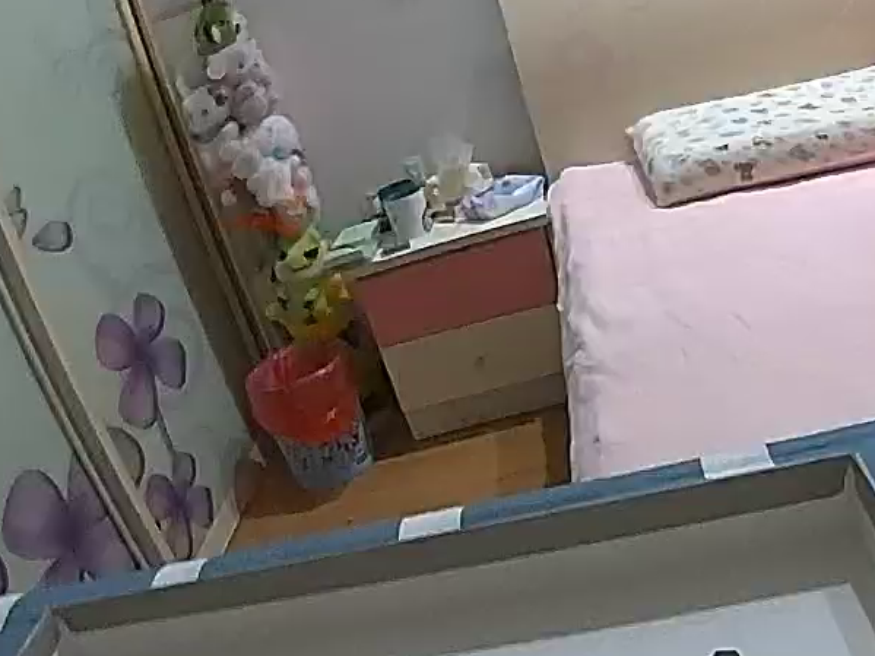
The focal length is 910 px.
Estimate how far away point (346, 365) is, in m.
1.99
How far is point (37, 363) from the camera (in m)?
1.43
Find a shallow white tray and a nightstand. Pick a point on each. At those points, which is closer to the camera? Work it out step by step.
Shallow white tray: at (560, 637), depth ≈ 29.6 cm
Nightstand: at (462, 307), depth ≈ 196.5 cm
Comparison: 29.6 < 196.5
Answer: shallow white tray
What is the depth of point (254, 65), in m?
1.85
